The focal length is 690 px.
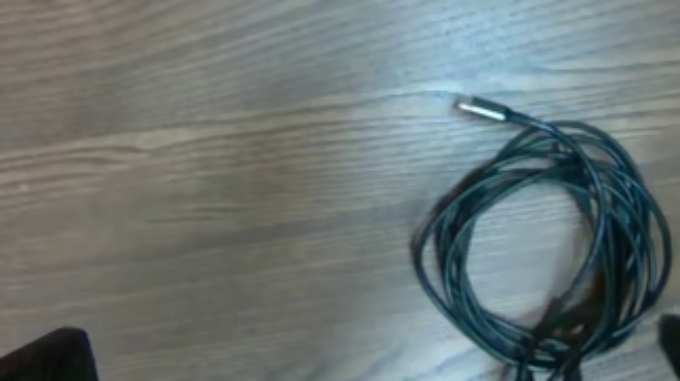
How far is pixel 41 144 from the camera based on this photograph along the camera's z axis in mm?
442

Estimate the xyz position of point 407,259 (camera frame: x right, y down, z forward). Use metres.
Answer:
(0.044, 0.043, 0.437)

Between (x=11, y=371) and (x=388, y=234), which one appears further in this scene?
(x=388, y=234)

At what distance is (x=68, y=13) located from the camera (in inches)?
17.04

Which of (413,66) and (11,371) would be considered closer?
(11,371)

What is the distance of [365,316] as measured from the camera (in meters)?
0.442

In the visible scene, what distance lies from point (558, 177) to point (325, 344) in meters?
0.182

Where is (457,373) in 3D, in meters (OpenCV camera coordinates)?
(0.077, 0.117, 0.443)

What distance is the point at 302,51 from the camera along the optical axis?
427 millimetres

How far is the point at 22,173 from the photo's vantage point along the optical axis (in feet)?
1.457

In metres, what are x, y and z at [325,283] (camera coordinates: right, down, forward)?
(-0.007, 0.057, 0.441)

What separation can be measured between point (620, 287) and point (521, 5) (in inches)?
7.62

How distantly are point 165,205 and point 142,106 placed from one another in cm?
6.2

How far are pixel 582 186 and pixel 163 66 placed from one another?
27.3 cm

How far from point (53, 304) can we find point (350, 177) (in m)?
0.195

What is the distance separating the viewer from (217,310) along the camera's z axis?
44.7cm

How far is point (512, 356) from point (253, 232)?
18.3 cm

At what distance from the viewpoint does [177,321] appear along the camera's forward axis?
1.472ft

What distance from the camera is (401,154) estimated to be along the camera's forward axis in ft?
1.413

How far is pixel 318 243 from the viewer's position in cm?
43.9

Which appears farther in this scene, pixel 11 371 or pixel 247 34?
pixel 247 34
